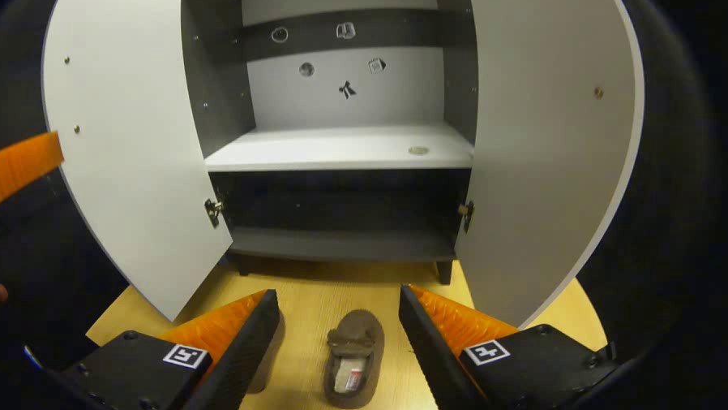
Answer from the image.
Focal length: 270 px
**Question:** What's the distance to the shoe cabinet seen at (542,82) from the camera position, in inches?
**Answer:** 6.7

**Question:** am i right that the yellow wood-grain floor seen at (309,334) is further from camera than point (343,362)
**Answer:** Yes.

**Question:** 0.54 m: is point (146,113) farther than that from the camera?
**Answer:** No.

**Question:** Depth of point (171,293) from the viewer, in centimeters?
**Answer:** 30.3

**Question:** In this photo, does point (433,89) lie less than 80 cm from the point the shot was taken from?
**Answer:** Yes.

